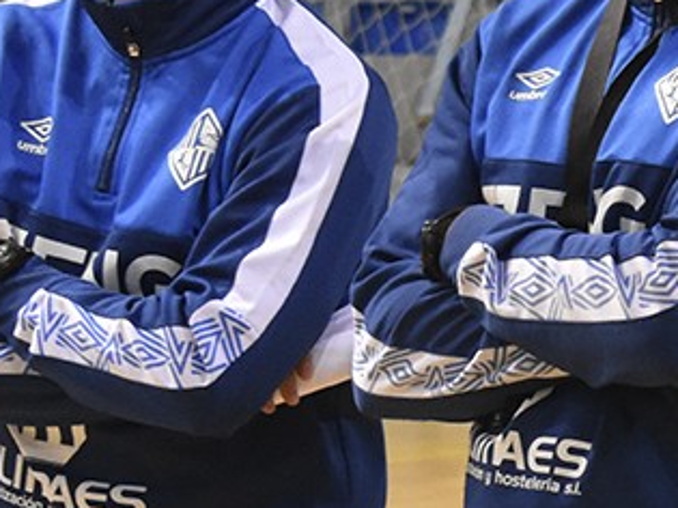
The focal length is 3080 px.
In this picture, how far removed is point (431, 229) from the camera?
3.33 meters

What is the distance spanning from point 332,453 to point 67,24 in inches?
24.1

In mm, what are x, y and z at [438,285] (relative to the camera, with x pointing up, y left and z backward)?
(-34, -107, -3317)

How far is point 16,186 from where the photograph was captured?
367 centimetres

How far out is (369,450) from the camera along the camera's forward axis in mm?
3616

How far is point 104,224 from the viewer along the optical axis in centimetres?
359

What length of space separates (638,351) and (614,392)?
11 centimetres

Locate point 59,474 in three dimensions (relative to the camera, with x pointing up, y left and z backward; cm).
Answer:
(-25, 32, -353)

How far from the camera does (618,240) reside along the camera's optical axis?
10.2 feet

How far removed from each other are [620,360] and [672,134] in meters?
0.27

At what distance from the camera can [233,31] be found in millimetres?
3649

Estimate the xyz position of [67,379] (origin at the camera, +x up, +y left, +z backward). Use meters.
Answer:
(-0.14, 0.30, -3.44)

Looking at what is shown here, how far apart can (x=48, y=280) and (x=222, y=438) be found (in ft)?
0.90

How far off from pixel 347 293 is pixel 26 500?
0.44m

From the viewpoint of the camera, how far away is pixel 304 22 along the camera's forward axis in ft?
12.2

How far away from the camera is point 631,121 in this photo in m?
3.17

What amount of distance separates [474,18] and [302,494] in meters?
9.28

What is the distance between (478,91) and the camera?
3.35m
